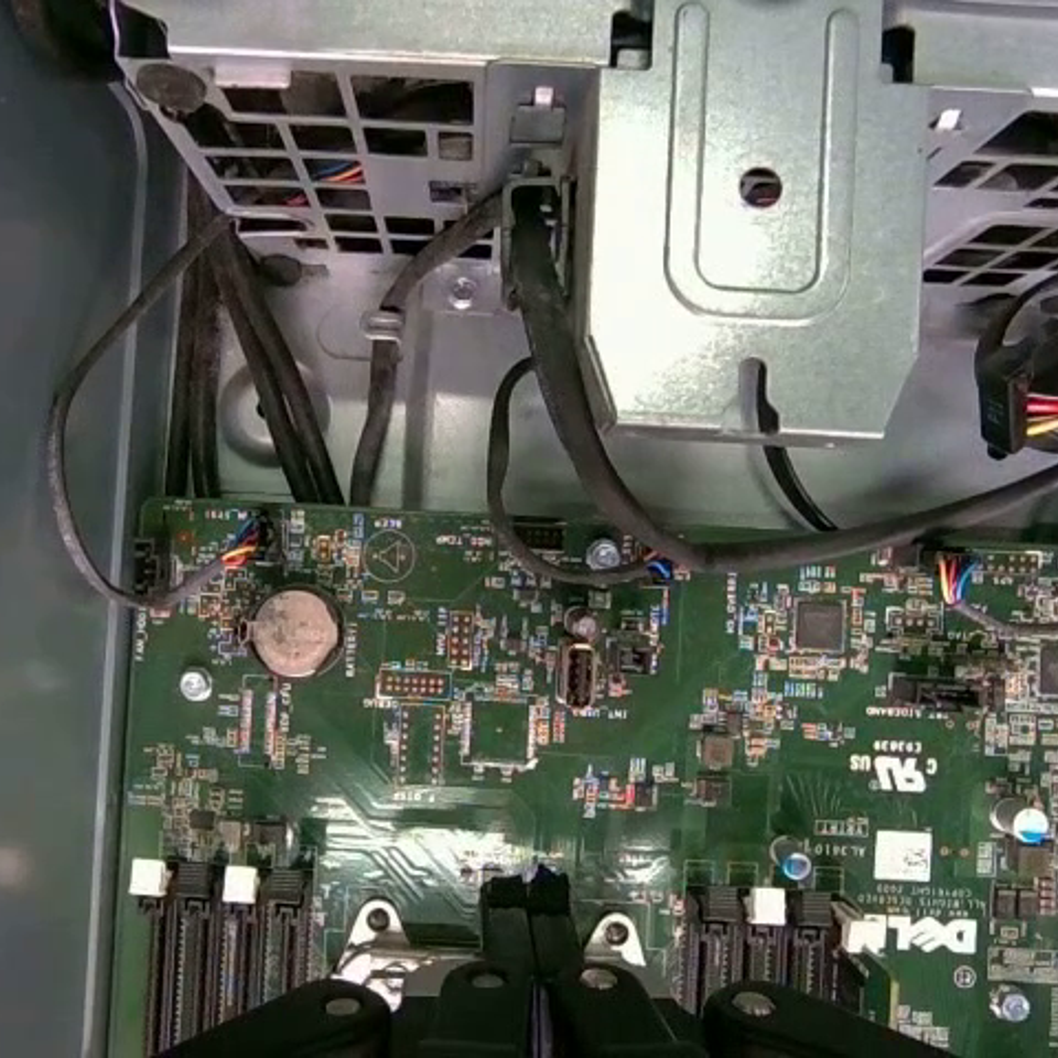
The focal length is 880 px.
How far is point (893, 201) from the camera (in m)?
0.125
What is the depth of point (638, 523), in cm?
15.7
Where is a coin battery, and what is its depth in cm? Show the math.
Location: (294, 631)
Edge pixels: (247, 632), (342, 632)
Apparent size = 342 − 247 = 95 px
True size ≈ 2.2 cm
Depth = focal length × true size ÷ apparent size = 880 × 2.2 ÷ 95 = 20.4 cm
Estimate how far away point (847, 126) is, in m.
0.125
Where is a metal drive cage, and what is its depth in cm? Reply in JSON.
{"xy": [724, 221], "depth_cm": 12.5}
